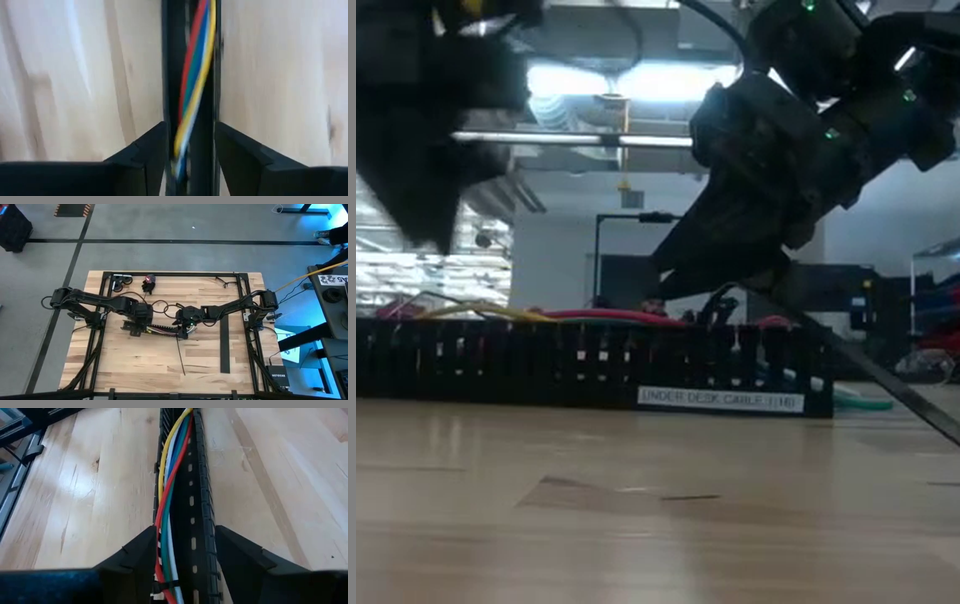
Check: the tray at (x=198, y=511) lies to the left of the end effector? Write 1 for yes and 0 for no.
0
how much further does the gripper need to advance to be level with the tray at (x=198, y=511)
7.8 cm.
